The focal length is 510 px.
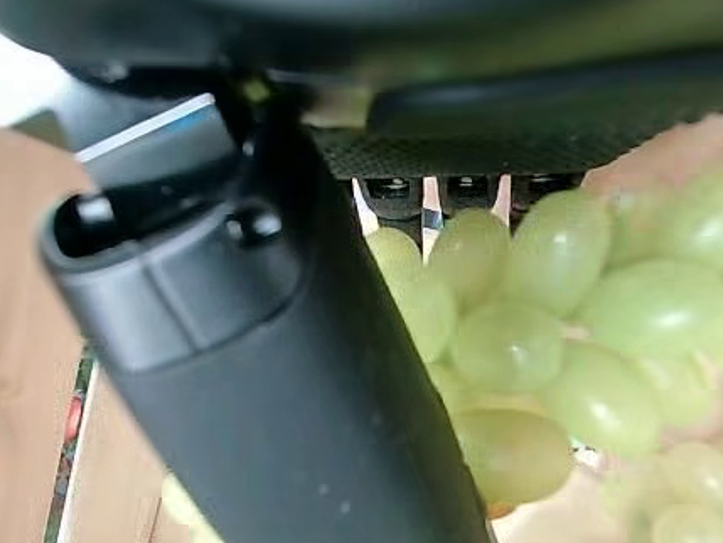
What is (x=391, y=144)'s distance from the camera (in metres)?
0.078

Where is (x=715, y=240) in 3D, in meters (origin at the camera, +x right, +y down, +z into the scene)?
(0.075, -0.007, 0.104)

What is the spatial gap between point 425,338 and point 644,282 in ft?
0.149

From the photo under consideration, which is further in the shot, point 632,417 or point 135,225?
point 632,417

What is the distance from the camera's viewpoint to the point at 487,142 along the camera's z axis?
2.90 inches

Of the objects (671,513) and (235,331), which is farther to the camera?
(671,513)

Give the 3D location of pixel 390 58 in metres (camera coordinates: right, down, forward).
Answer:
(0.003, -0.020, 0.051)

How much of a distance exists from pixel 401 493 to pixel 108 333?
0.038m

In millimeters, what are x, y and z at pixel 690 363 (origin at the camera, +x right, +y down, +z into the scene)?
(70, 19, 101)

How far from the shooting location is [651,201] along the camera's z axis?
11.4cm

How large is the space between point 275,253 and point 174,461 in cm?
2.7

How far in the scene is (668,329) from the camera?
0.313 ft

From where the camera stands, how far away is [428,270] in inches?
4.18

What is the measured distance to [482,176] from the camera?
0.094 metres

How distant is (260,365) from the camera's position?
0.053 metres

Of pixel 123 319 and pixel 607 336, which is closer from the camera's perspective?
pixel 123 319

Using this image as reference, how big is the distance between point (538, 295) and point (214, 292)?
69mm

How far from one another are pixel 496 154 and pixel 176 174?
48 mm

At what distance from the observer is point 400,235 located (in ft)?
0.414

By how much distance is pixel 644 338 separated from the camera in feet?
0.319

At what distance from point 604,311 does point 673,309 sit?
0.013m
